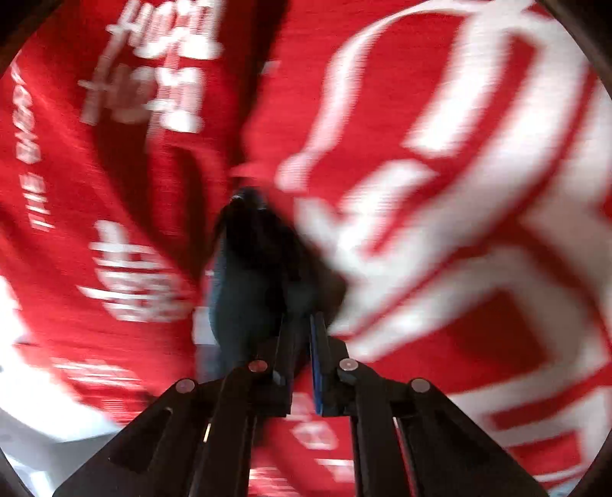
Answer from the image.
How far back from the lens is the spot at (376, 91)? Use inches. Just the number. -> 3.7
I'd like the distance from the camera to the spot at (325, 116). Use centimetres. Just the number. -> 12.4
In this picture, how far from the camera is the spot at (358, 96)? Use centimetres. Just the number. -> 10.2
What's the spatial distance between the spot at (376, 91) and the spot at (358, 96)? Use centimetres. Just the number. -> 1.1
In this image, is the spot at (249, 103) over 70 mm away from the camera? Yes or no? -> Yes.
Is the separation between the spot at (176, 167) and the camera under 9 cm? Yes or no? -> No.
